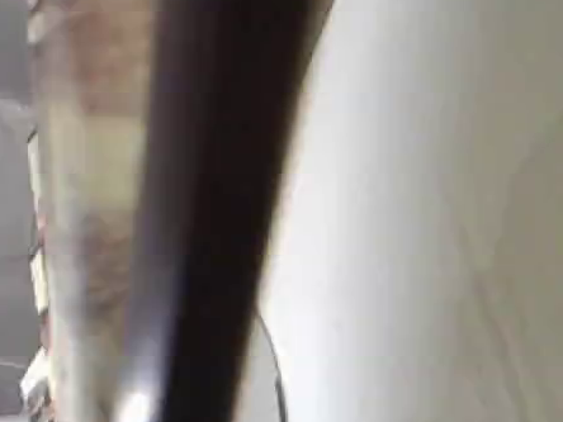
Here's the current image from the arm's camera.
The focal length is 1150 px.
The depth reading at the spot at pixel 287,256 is 60 cm.
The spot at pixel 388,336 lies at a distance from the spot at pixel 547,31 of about 16 cm.
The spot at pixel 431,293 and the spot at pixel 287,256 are 17 cm apart.
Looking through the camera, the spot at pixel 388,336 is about 48 cm away.
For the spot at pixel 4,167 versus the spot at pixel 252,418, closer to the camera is the spot at pixel 252,418.
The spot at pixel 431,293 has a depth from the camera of 44 cm.
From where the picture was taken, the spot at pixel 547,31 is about 35 cm away.
